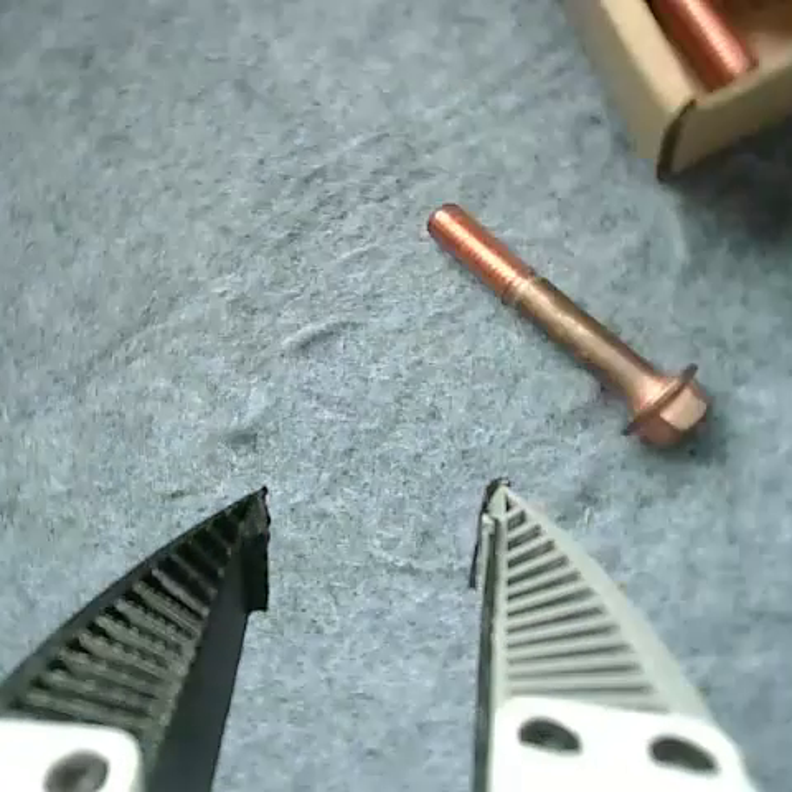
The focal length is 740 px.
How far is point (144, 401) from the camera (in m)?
0.22
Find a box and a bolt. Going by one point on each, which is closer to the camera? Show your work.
Box: pixel (738, 99), depth ≈ 12.0 cm
Bolt: pixel (565, 322), depth ≈ 16.4 cm
Compare the depths: 12.0 < 16.4
Closer: box
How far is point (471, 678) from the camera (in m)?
0.18
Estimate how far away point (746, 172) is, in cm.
15.5
